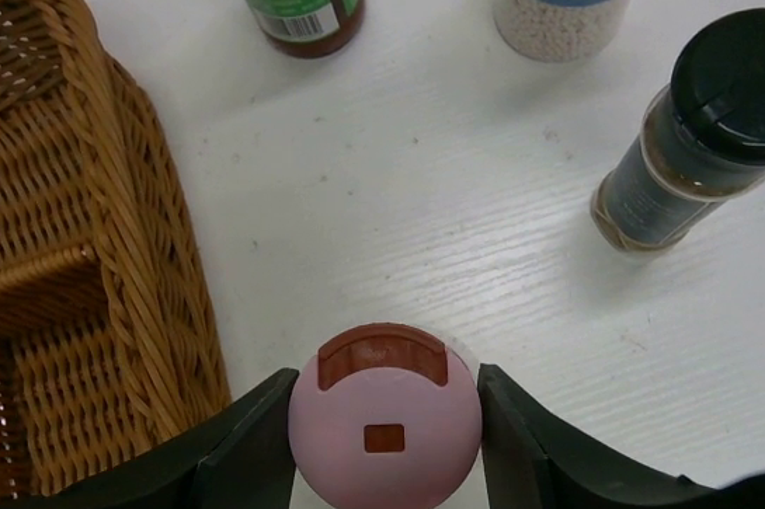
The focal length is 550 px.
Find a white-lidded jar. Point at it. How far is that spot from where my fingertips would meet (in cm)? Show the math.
Where the fingertips would meet: at (389, 379), depth ≈ 14.9 cm
White-lidded jar: at (556, 14), depth ≈ 21.8 cm
Forward = object depth - fingertip depth = 21.8 - 14.9 = 6.9 cm
Right of the fingertips ≈ 6.4 cm
Down from the fingertips ≈ -13.6 cm
Distance = √(forward² + right² + down²) = √(6.9² + 6.4² + (-13.6)²) = 16.5 cm
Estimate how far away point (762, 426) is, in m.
0.220
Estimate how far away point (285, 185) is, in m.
0.257
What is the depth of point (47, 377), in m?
0.251
